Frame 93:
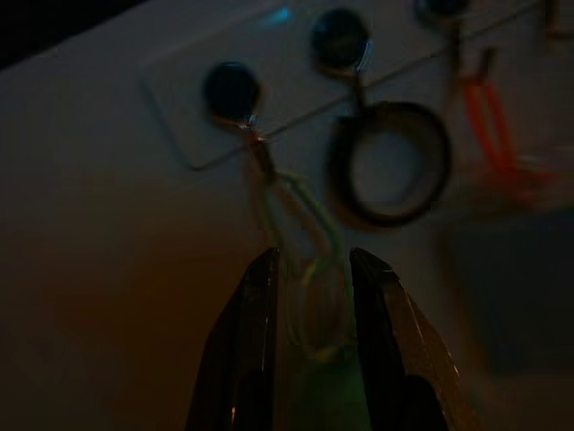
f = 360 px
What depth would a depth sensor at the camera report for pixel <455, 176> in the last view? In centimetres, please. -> 13.1cm.
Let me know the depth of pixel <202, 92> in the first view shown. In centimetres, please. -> 11.4cm.
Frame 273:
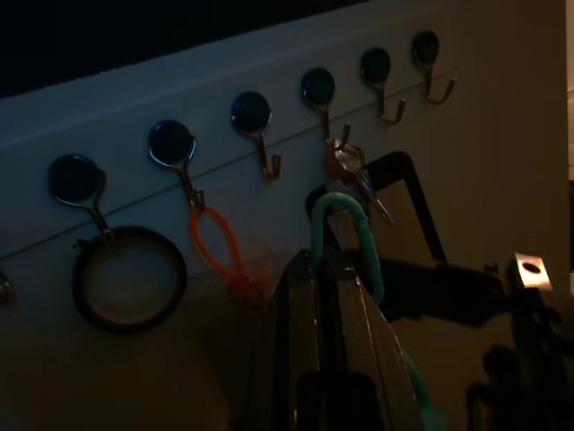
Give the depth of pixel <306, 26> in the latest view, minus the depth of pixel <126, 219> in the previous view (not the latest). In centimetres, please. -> 5.4cm.
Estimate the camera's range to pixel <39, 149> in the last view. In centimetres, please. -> 13.2cm.
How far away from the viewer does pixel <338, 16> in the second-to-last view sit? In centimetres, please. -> 11.5cm.
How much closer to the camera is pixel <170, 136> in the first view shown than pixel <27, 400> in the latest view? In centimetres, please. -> 2.2cm.
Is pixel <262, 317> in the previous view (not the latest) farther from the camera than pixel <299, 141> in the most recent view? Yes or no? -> No.
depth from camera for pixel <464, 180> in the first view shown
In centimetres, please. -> 13.2cm.
